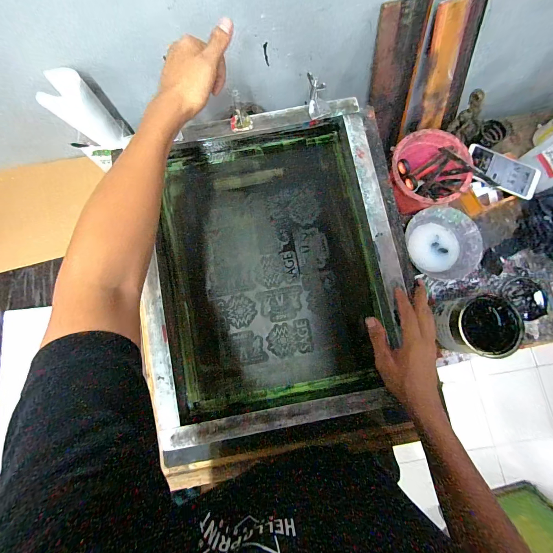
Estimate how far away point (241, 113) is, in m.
0.45
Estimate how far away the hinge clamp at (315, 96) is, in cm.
47.6
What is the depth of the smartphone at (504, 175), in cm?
62.0
